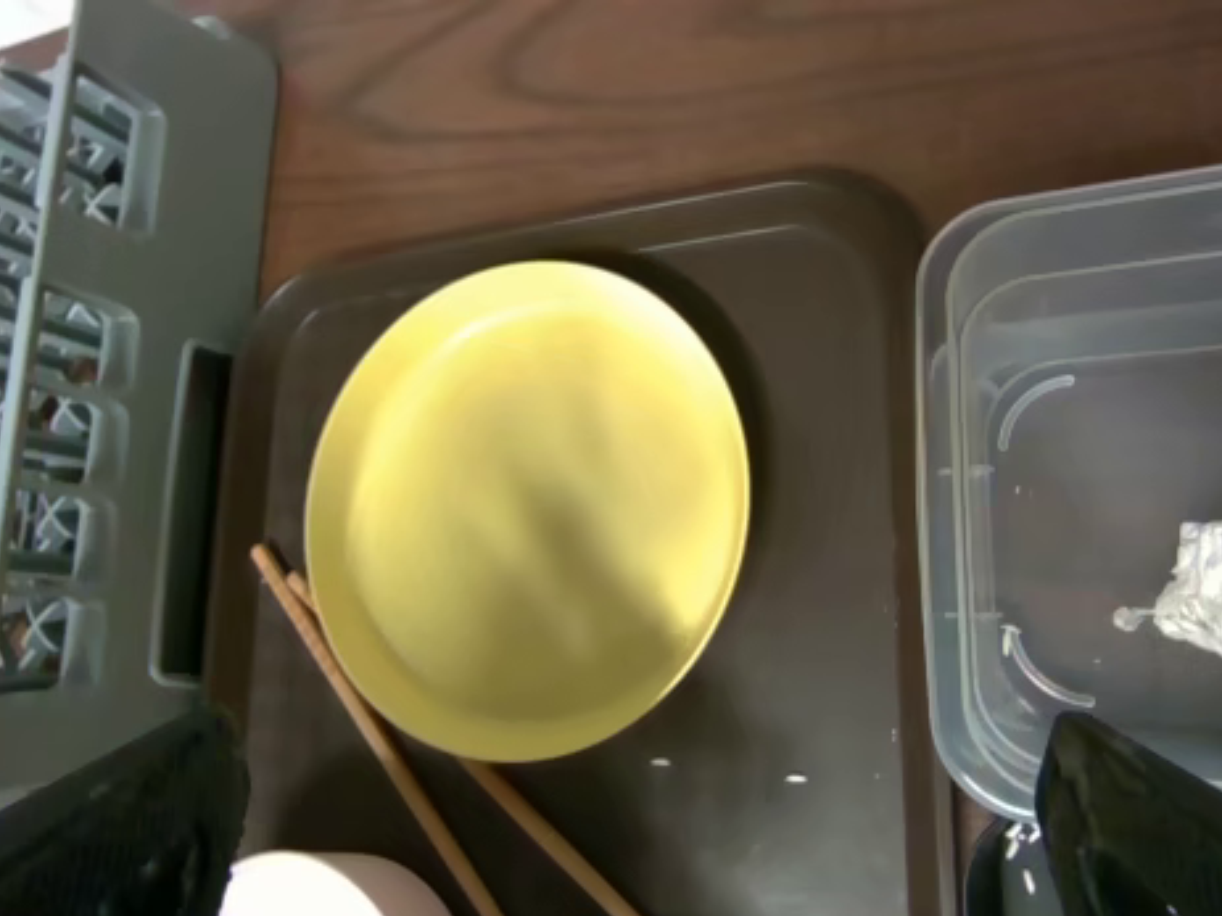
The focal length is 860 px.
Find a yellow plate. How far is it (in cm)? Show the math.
Position in the image: (529, 505)
Edges: (527, 262), (527, 758)
Size in the image = 758 - 262 = 496 px
True size ≈ 18.6 cm
Depth = focal length · true size / size in the image = 860 · 18.6 / 496 = 32.3 cm
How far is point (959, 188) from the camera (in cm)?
29.6
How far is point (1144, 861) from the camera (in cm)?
8.0
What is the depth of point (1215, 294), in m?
0.236
